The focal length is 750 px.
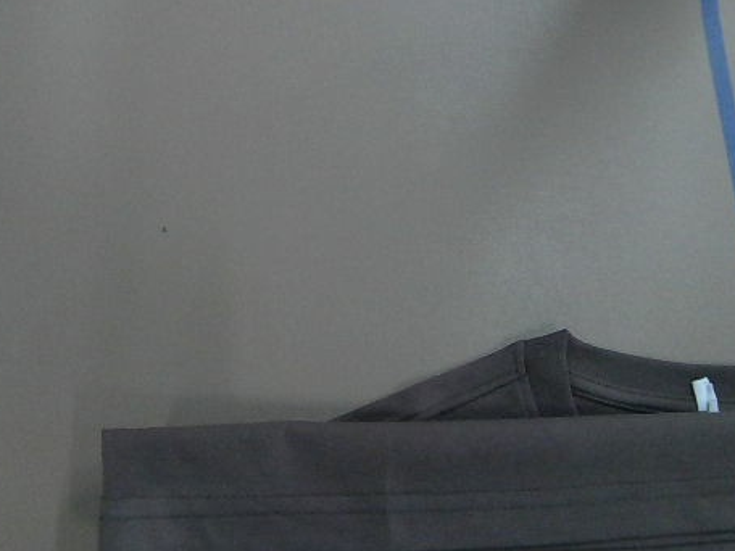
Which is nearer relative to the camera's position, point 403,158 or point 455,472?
point 455,472

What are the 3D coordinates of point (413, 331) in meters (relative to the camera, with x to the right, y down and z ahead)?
(0.019, 0.023, 0.316)

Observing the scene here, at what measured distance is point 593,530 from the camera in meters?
0.302

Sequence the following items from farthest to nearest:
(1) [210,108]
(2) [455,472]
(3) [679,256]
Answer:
(3) [679,256] > (1) [210,108] > (2) [455,472]

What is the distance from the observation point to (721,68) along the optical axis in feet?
1.312

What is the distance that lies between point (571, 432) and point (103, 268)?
20.1 centimetres

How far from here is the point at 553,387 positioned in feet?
1.042

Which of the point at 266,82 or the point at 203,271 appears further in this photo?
the point at 266,82

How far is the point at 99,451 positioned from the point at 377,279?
5.14 inches

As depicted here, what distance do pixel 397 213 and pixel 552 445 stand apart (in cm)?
11.6

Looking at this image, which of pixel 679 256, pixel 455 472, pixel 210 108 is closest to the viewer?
pixel 455 472

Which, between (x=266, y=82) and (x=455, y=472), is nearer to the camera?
(x=455, y=472)

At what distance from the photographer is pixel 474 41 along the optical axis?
37.4 cm

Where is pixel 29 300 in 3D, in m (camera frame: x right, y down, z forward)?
(-0.133, 0.010, 0.288)

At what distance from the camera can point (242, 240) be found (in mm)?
315

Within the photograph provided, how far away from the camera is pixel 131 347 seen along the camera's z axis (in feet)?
0.953

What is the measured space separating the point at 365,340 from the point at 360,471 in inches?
2.04

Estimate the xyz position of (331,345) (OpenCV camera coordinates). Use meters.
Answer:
(-0.015, 0.029, 0.307)

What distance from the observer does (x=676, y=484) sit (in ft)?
1.034

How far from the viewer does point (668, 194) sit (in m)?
0.366

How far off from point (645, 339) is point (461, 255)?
8.7cm

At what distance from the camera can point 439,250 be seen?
0.331 m

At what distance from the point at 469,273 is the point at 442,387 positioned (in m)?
0.053
